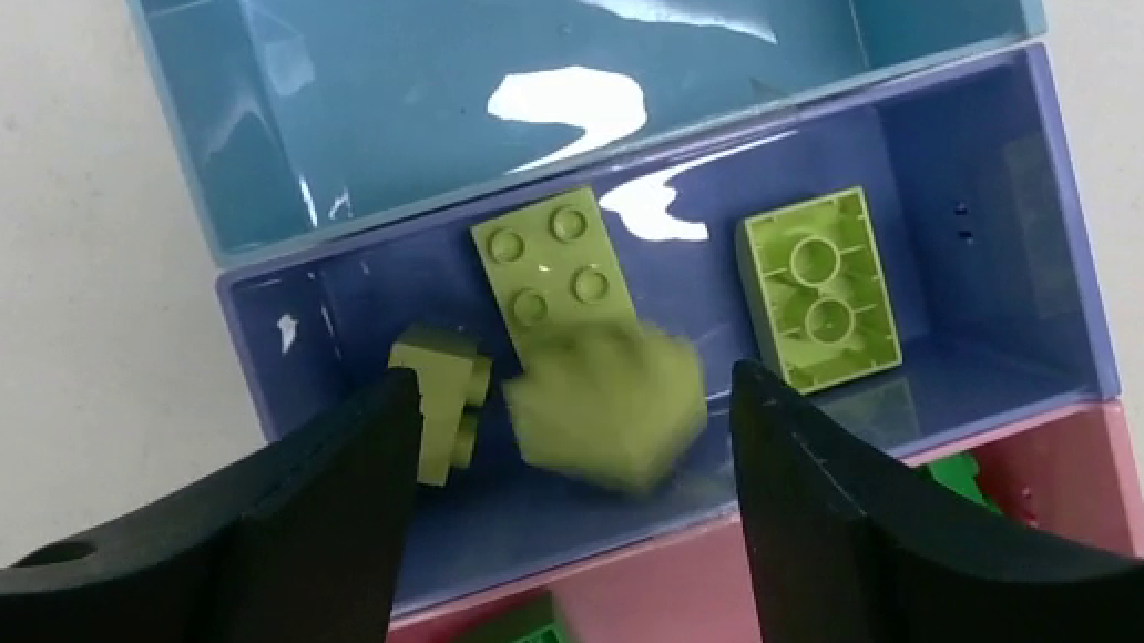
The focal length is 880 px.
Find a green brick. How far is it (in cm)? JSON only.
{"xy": [810, 264], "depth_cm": 22.4}
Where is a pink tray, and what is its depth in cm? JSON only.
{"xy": [661, 619], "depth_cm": 24.9}
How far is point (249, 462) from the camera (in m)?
0.102
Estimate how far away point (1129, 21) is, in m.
0.250
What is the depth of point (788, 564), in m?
0.103
